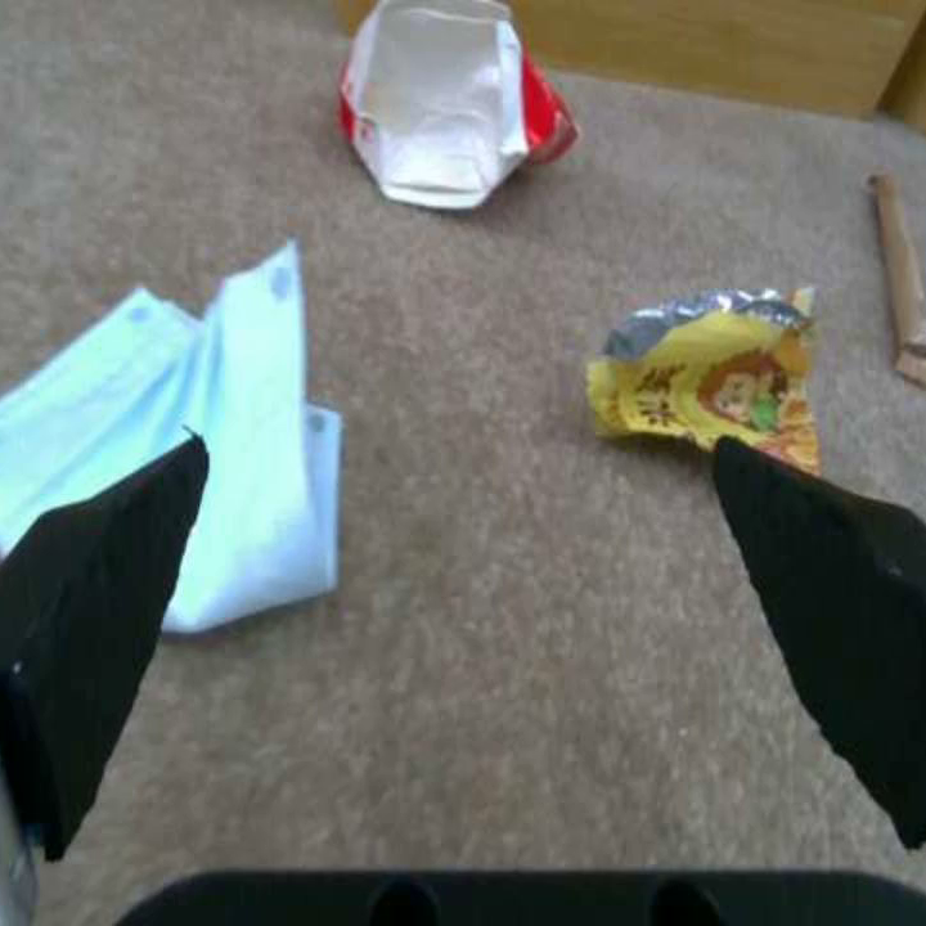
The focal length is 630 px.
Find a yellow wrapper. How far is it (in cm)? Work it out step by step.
Position in the image: (713, 378)
Endpoints: (587, 387), (808, 380)
Size in the image = √((808 − 587)² + (387 − 380)²) = 221 px
Real size ≈ 9.3 cm
Distance from the camera = focal length × real size ÷ size in the image = 630 × 9.3 ÷ 221 = 26.5 cm
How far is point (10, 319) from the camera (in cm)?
27.5
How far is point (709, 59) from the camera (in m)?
0.608
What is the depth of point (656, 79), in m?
0.605
